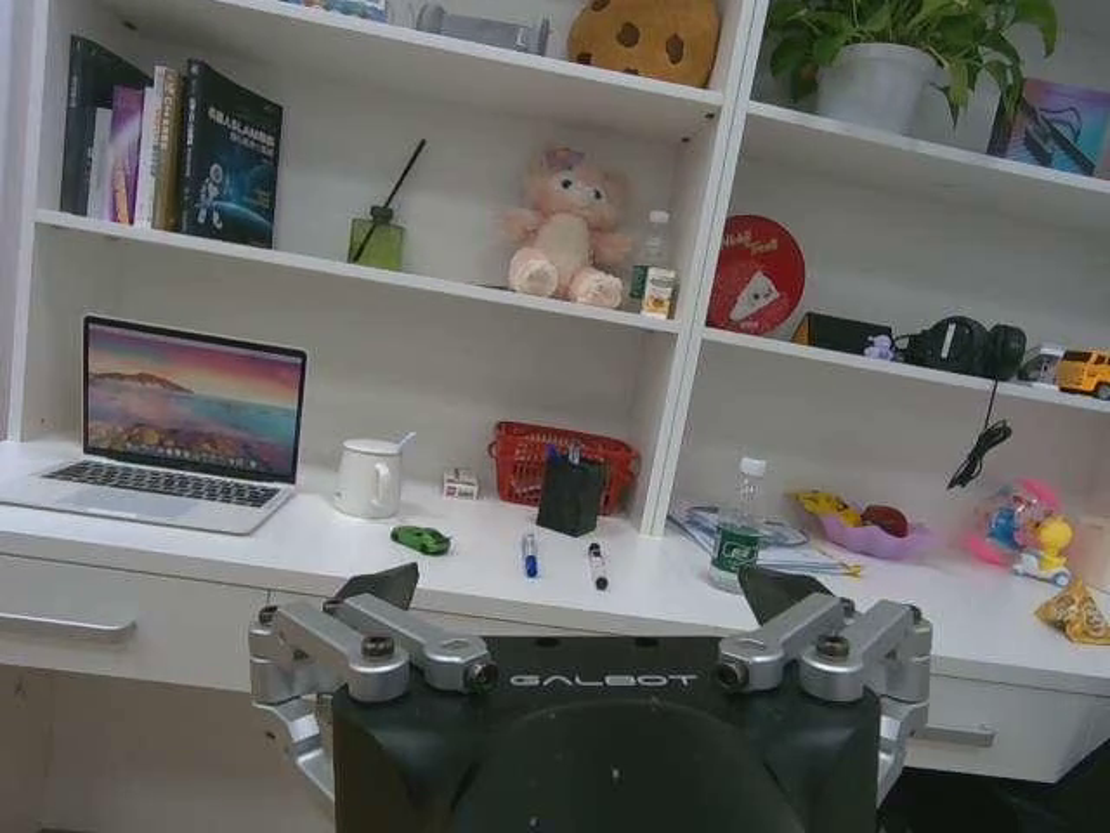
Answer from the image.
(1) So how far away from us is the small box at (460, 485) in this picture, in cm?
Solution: 113.0 centimeters
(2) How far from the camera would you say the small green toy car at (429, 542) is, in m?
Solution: 0.839 meters
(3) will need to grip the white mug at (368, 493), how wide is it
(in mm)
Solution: 83 millimeters
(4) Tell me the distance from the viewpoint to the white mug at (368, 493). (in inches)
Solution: 36.6 inches
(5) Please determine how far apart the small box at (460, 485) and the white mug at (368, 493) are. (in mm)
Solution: 223 millimeters
